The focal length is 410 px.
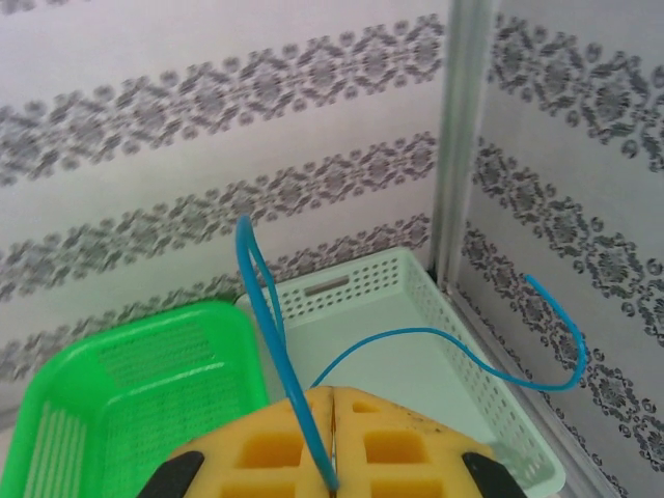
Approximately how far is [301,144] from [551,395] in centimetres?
44.0

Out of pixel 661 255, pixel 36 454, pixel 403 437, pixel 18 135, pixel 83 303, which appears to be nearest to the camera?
pixel 403 437

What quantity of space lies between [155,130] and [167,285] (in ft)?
0.70

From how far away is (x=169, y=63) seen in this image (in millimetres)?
376

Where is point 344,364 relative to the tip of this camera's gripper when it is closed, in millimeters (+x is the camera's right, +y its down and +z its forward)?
(17, 115, 458)

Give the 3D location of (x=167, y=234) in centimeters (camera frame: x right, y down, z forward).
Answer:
(-19.7, -2.2, 48.7)

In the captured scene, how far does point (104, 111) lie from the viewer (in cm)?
38.2

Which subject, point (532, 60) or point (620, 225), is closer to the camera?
point (620, 225)

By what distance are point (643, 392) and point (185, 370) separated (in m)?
0.52

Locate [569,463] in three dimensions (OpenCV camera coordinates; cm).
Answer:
(26.3, 23.3, 44.8)

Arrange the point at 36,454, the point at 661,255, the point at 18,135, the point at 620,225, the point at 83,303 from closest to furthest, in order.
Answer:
the point at 661,255 < the point at 620,225 < the point at 18,135 < the point at 36,454 < the point at 83,303

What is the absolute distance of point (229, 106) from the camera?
16.43 inches

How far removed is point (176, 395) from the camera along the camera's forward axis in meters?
0.54

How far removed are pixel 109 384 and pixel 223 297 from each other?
18.3cm

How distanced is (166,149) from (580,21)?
39.2 cm

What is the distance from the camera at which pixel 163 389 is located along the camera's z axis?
547 mm

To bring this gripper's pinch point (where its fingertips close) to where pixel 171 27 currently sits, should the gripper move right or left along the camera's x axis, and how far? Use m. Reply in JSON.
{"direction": "left", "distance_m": 0.143}

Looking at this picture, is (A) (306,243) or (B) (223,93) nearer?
(B) (223,93)

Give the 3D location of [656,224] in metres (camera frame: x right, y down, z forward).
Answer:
(0.253, -0.022, 0.315)

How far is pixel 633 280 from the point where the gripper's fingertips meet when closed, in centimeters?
36.5

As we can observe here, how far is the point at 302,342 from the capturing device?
58.3 cm

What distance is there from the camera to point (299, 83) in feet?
1.40

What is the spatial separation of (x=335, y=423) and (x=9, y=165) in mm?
450

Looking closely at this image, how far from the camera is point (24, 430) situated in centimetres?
42.7

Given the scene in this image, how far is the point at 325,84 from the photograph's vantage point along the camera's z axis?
0.43m

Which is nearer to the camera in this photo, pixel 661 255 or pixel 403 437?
pixel 403 437

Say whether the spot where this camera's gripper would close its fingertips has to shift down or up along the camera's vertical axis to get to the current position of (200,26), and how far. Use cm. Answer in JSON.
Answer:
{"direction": "up", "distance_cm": 24.0}
